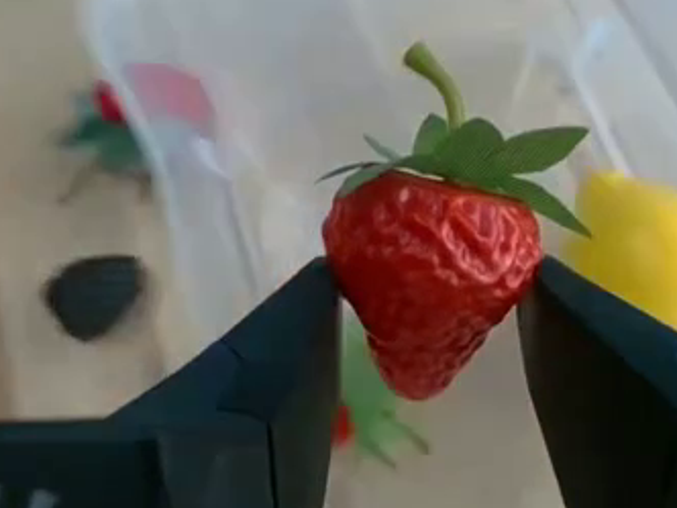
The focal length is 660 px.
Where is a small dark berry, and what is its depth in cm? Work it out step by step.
Pixel: (98, 284)
Endpoints: (74, 264), (121, 317)
Apparent span = √((121 - 74)² + (317 - 264)²) = 71 px
True span ≈ 2.0 cm
Depth = focal length · true span / apparent span = 660 · 2.0 / 71 = 18.6 cm
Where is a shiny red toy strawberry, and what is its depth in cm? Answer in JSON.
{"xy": [429, 229], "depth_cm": 8.6}
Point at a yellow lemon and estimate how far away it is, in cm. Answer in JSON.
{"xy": [659, 254], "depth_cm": 16.0}
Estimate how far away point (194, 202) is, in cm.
20.8
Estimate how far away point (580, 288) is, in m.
0.090
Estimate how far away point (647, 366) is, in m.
0.067
